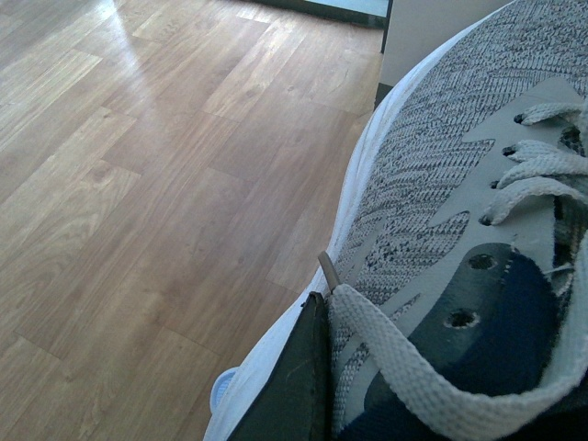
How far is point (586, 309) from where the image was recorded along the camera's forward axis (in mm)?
61

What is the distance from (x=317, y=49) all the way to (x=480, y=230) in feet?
3.131

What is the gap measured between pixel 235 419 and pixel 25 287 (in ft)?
2.206

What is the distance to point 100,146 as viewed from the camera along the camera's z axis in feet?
2.595

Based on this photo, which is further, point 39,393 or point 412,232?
point 39,393

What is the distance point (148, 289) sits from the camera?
61.1 cm

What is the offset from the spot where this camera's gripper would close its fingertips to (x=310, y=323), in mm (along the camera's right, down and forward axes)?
(-5, 1, -18)

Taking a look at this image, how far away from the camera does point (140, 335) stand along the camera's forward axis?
572mm

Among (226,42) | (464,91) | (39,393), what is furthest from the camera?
(226,42)

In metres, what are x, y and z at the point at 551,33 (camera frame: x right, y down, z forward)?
(0.085, -0.063, 0.120)

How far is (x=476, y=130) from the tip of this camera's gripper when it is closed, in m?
0.064

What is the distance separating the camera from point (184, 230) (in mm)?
666

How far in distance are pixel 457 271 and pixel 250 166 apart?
683 millimetres

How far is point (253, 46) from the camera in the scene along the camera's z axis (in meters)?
0.940

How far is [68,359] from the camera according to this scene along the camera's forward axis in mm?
558

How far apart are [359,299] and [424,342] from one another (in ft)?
0.049

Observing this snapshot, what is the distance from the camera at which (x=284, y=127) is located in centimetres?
78.5

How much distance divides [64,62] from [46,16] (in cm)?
27.2

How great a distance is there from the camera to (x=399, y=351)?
0.211 feet

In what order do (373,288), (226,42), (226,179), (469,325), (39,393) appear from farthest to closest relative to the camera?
(226,42), (226,179), (39,393), (373,288), (469,325)

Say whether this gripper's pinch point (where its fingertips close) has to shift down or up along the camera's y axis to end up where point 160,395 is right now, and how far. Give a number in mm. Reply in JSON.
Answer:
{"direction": "down", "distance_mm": 224}

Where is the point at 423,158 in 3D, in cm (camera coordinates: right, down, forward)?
(3.7, -1.9, 10.5)

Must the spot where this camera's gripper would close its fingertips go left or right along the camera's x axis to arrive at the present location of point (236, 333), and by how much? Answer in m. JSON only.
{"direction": "left", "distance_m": 0.097}

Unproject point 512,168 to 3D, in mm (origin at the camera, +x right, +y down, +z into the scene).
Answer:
(51, -13, 85)

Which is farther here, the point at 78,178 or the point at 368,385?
the point at 78,178

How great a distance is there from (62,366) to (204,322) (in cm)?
22.2

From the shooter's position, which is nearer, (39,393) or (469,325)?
(469,325)
